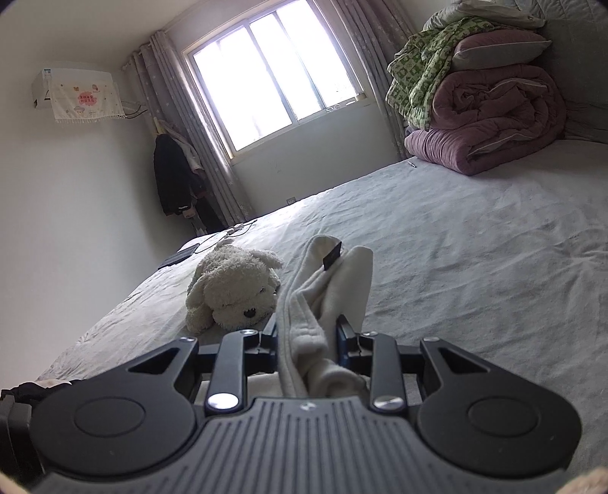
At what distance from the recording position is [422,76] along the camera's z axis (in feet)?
2.460

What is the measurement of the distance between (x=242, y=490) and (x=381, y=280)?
41.0cm

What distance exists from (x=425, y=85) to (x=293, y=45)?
81.63 inches

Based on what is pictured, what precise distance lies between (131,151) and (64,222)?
1.040m

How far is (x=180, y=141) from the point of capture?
2.347m

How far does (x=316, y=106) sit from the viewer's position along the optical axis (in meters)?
2.389

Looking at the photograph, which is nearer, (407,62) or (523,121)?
(523,121)

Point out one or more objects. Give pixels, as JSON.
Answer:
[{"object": "dark tablet", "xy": [179, 257]}]

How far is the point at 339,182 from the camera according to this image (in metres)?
2.442

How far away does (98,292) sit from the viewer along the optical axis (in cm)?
155.9

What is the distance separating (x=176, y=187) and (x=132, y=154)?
0.575 m

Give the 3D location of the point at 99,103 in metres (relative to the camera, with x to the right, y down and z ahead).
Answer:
(-1.736, -1.256, 1.659)

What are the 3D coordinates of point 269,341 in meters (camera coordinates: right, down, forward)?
(-0.013, 0.033, 0.101)

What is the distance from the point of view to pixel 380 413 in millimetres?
53

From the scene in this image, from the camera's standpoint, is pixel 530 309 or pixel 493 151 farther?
pixel 493 151

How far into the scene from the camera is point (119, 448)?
0.035m

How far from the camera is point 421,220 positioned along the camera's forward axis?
22.21 inches

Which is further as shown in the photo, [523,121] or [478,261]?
[523,121]
